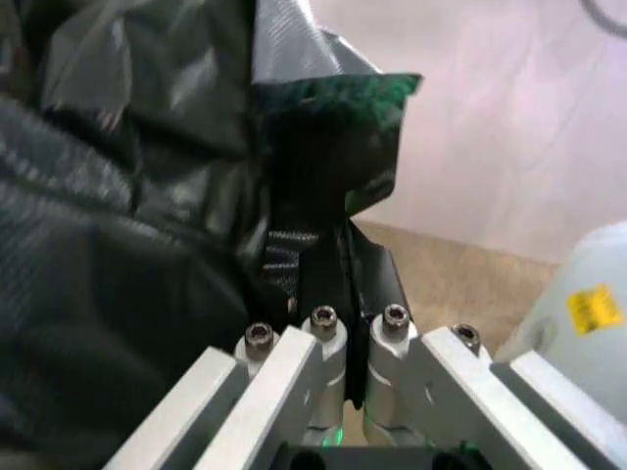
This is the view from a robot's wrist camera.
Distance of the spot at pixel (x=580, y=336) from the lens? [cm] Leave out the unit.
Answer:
26.3
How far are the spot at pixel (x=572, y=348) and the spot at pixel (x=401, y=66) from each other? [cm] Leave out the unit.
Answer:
40.3
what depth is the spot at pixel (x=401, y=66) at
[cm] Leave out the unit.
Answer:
53.9
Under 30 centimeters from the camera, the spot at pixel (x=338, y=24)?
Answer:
no
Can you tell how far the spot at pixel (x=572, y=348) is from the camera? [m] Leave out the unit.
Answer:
0.268
